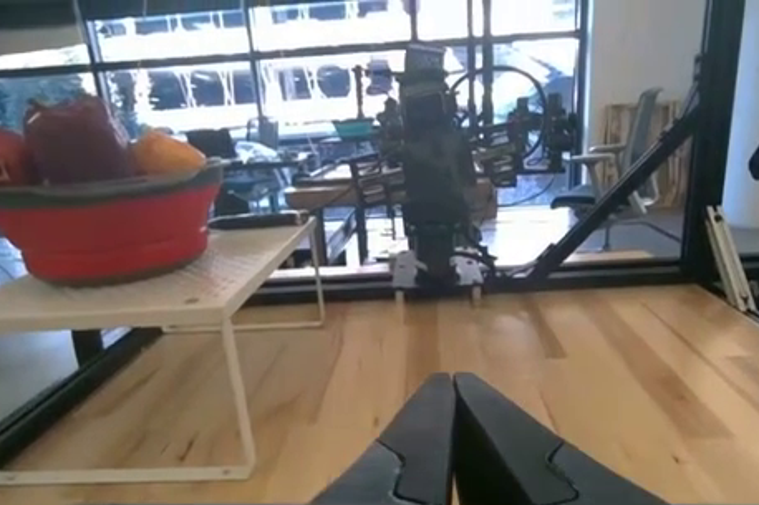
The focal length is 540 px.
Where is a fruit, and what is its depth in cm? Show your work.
Pixel: (77, 138)
Endpoints: (74, 100), (81, 182)
Size in the image = √((81 − 74)² + (182 − 100)²) = 82 px
Actual size ≈ 5.9 cm
Depth = focal length × actual size ÷ size in the image = 540 × 5.9 ÷ 82 = 38.9 cm
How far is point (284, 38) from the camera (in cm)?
401.3
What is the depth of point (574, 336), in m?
0.598
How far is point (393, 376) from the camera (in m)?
0.537
